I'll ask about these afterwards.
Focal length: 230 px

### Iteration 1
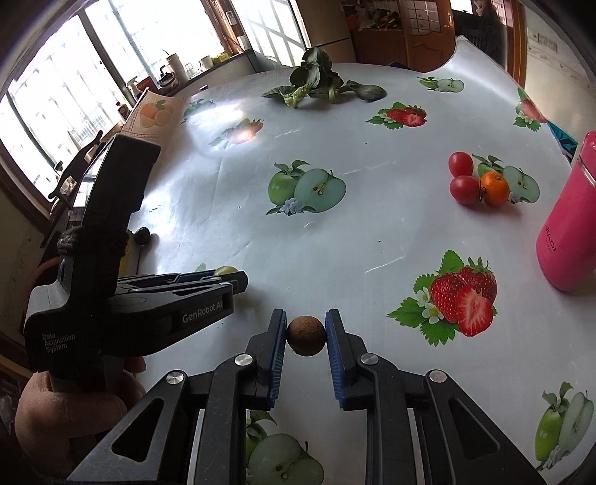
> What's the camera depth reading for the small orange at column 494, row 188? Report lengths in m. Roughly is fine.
0.16

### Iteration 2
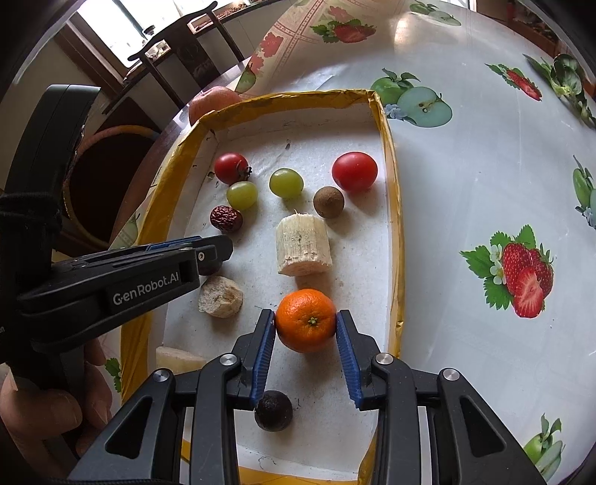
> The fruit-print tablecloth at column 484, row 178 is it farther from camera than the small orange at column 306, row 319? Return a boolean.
true
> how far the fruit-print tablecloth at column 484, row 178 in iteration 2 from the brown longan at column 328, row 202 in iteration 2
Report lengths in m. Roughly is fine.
0.14
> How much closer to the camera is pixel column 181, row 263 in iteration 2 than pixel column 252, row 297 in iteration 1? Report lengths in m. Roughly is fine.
0.13
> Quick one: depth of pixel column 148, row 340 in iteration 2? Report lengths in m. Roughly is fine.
0.16
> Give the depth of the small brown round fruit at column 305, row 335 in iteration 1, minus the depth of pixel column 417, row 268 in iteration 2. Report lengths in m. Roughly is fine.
-0.03
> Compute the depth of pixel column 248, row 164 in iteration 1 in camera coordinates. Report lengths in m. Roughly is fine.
0.29
